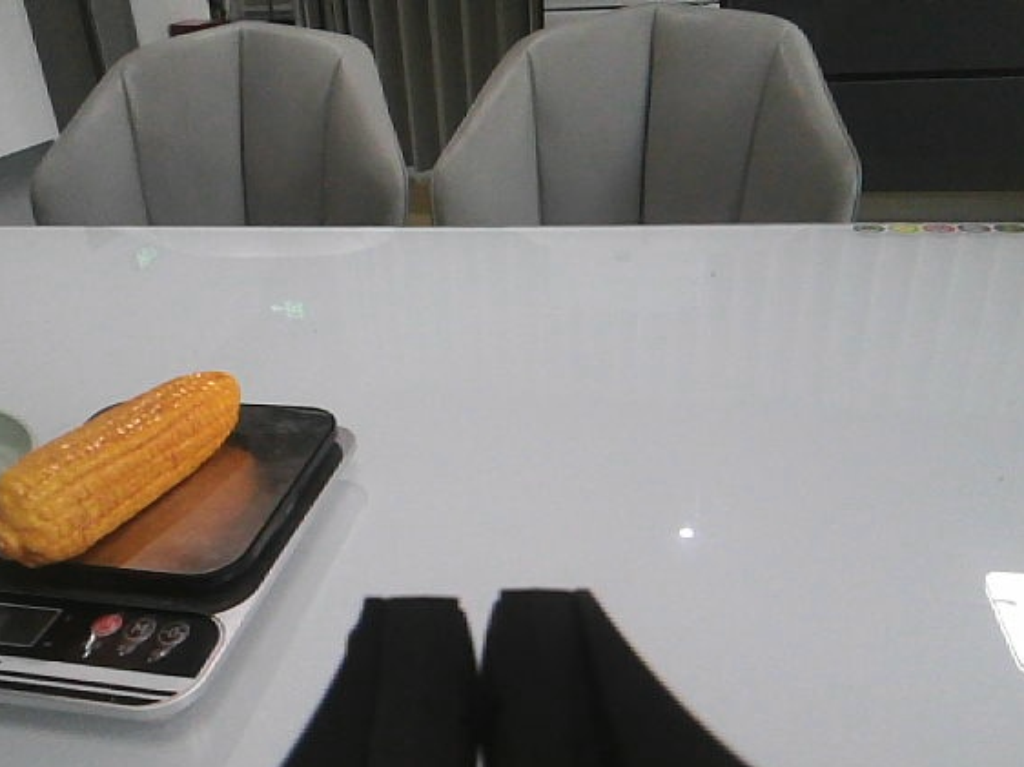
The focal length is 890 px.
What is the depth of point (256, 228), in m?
0.93
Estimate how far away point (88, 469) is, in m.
0.37
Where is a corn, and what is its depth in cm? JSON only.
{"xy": [71, 490], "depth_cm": 36.1}
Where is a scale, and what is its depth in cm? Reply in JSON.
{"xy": [121, 629], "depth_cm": 35.2}
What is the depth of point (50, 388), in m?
0.61
